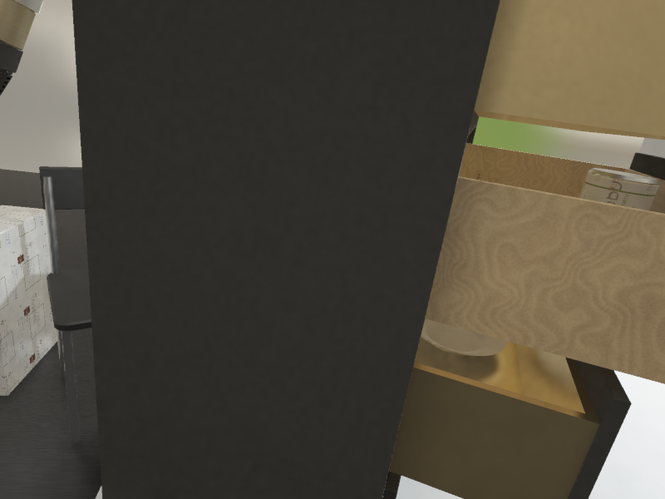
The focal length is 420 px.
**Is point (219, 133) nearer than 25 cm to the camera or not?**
No

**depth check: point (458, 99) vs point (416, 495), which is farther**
Point (416, 495), I'd say.

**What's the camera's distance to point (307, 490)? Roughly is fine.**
That's 38 cm.

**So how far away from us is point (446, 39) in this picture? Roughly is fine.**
It's 25 cm away.

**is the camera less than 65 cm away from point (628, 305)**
Yes

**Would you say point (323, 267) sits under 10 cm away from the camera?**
No

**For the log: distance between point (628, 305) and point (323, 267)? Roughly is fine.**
Roughly 21 cm.

